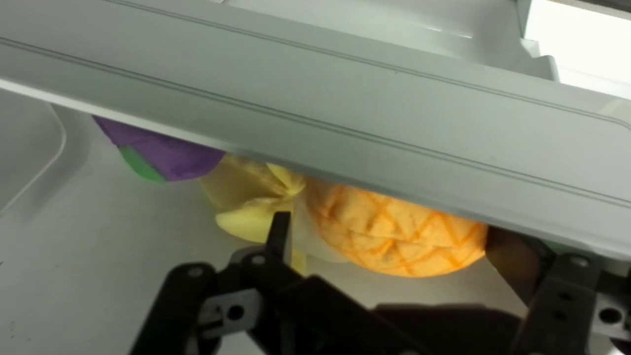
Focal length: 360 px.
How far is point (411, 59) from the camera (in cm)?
17.1
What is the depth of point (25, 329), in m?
0.23
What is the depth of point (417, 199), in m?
0.13
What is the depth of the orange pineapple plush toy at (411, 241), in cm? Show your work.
Real size ≈ 7.9 cm
Edge pixels: (309, 213), (477, 260)
Size in pixels = √((477 - 309)² + (260 - 213)²) = 174 px
Distance from the camera = focal length × real size / size in pixels = 360 × 7.9 / 174 = 16.3 cm
